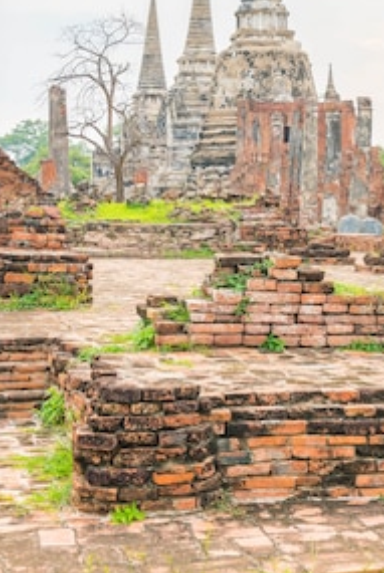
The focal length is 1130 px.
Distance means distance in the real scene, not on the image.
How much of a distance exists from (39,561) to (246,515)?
821 mm

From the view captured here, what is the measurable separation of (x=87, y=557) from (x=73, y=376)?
1.54m

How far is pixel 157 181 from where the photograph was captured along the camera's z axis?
1629 inches

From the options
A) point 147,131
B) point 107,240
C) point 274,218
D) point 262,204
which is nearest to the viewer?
point 274,218

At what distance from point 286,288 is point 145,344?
31.6 inches

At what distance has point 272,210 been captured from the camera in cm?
1433

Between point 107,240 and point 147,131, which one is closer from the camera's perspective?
point 107,240

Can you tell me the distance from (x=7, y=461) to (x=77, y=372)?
49cm

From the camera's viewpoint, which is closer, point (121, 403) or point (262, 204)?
point (121, 403)

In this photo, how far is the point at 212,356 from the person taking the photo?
18.7ft

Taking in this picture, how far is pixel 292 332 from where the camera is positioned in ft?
20.0

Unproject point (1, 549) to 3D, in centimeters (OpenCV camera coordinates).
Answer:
(-57, 78, 356)

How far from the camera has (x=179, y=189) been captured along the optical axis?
22.9 meters

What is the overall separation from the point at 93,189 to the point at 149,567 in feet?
65.7

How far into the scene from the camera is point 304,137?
28162 mm

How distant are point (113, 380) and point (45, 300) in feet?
12.6

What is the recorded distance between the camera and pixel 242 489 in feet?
13.8

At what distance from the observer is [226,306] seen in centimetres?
603

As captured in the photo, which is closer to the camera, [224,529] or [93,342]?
[224,529]

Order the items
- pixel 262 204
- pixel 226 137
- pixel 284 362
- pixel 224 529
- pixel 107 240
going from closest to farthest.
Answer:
pixel 224 529 < pixel 284 362 < pixel 262 204 < pixel 107 240 < pixel 226 137

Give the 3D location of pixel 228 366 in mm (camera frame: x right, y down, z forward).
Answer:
(170, 370, 5360)

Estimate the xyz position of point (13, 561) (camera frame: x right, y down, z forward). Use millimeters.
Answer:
(-517, 793, 3452)

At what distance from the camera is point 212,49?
51.8 m
